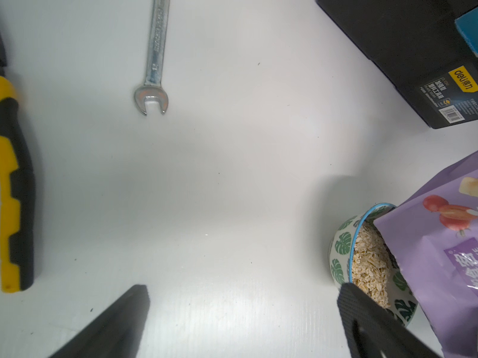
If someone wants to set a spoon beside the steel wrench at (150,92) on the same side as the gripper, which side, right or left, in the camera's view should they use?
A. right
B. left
A. right
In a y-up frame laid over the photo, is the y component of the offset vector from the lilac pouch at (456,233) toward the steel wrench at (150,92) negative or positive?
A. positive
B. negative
A. positive
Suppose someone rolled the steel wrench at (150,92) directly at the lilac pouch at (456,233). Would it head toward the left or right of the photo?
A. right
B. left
A. right
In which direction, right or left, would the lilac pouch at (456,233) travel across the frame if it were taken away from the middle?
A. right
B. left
A. right
